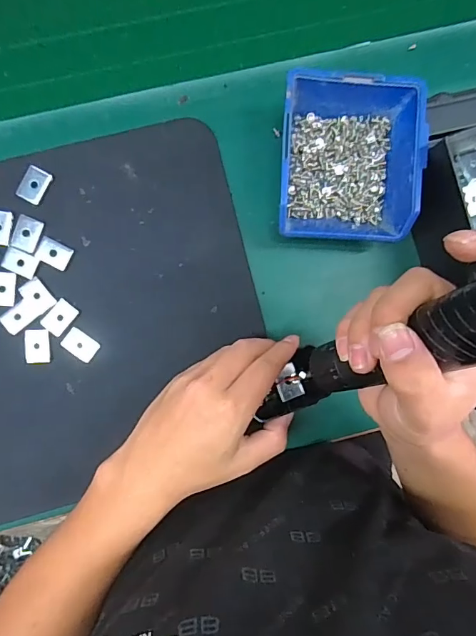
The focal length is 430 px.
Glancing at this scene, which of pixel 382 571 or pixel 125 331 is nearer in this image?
pixel 382 571

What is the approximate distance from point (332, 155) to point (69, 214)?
0.24 m

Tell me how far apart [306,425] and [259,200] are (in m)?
0.21

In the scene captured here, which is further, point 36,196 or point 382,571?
point 36,196

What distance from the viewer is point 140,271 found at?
0.39m

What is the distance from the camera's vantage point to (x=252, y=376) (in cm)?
29.2

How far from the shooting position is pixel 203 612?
203 millimetres

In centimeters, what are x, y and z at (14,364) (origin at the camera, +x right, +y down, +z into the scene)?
(-19.2, 4.0, 37.1)

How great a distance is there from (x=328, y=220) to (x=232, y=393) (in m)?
0.20

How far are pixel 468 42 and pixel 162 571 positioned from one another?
0.50 meters

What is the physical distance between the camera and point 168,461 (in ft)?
0.92

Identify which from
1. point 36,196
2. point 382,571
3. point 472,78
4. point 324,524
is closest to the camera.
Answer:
point 382,571

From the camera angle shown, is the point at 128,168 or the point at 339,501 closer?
the point at 339,501

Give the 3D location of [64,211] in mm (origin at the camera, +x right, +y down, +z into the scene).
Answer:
(-150, -92, 382)

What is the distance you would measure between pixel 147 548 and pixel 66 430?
0.454 ft

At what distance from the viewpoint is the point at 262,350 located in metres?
0.31

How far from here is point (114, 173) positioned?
1.270 feet

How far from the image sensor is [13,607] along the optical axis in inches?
11.30

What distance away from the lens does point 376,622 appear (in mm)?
196

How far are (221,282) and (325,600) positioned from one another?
0.851ft

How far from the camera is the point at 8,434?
0.38 meters

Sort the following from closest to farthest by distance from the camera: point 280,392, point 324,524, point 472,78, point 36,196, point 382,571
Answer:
point 382,571, point 324,524, point 280,392, point 36,196, point 472,78

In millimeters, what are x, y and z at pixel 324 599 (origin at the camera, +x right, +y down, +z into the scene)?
(44, 143, 212)
